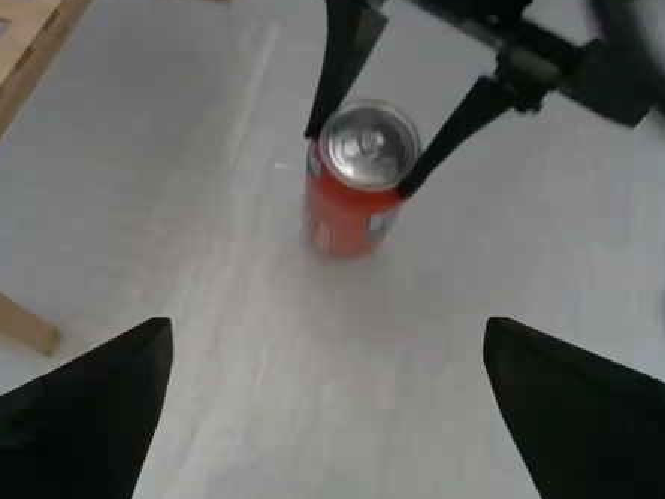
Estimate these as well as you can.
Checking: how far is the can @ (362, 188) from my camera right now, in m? 0.272
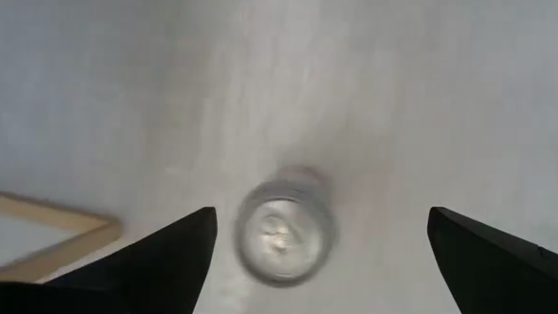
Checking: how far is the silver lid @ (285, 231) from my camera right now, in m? 0.188
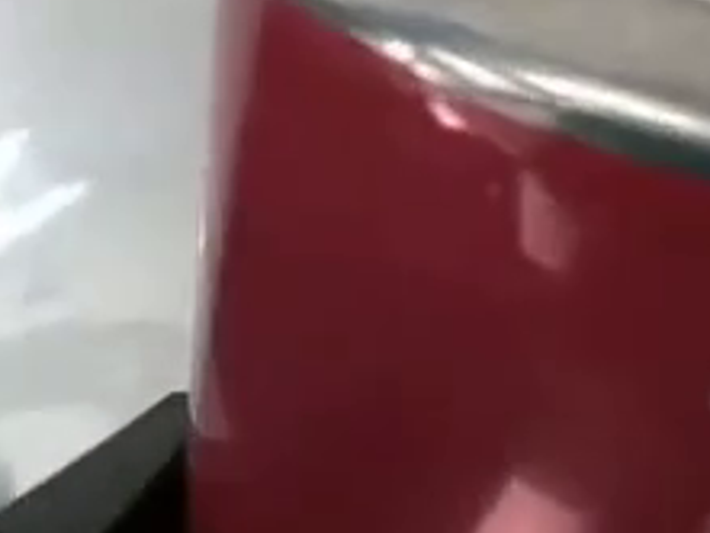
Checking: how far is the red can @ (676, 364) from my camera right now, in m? 0.053
